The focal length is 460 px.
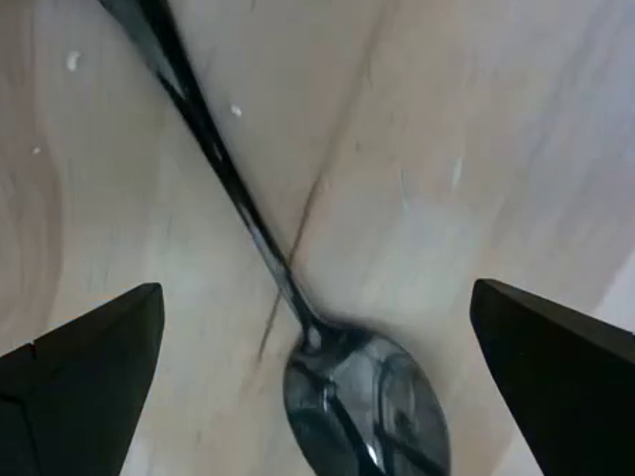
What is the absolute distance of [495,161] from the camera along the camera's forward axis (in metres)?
0.12

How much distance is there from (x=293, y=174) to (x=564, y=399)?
0.243ft

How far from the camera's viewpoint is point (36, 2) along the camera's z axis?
9.4 centimetres

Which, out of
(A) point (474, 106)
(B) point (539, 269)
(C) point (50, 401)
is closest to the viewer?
(C) point (50, 401)

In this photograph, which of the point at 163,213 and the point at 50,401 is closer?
the point at 50,401

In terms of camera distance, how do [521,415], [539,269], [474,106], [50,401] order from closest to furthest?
[50,401], [521,415], [474,106], [539,269]

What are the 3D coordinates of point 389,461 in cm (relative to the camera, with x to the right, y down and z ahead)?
(2.1, 6.6, 13.9)

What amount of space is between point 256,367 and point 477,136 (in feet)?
0.30

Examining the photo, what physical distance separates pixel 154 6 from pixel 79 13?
17mm

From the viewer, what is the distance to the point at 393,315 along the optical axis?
0.14 metres

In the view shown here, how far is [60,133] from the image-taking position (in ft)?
0.35

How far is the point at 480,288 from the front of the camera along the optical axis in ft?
0.36

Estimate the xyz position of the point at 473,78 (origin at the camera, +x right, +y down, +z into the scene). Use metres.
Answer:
(0.037, -0.038, 0.111)

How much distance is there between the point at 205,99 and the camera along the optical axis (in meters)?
0.11

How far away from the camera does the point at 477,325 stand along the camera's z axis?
0.11 m

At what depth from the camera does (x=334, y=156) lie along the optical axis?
11.6 cm

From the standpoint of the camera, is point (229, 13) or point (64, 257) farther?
point (64, 257)

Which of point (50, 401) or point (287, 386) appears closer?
point (50, 401)

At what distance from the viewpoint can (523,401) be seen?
0.302ft

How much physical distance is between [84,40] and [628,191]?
142 mm

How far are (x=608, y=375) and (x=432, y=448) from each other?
8.6 centimetres

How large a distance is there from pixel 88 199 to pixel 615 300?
153mm

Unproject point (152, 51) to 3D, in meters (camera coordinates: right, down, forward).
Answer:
(-0.037, -0.042, 0.101)
